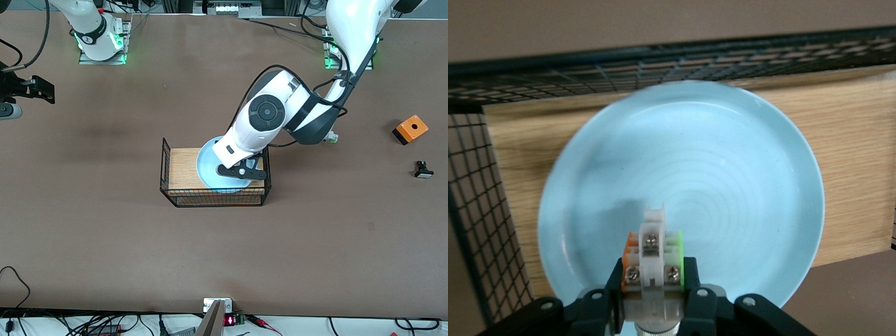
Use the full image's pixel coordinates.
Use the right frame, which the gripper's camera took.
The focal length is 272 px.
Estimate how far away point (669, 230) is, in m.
0.189
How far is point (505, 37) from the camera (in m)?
0.285
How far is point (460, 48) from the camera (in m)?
0.280
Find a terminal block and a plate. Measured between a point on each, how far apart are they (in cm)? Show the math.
Terminal block: pixel (653, 255), depth: about 12.7 cm
Plate: pixel (728, 182), depth: about 18.9 cm
Gap across the image: about 5.7 cm
Depth gap = 18.9 - 12.7 = 6.2 cm
Distance = sqrt(gap across the image^2 + depth gap^2) = sqrt(5.7^2 + 6.2^2) = 8.4 cm
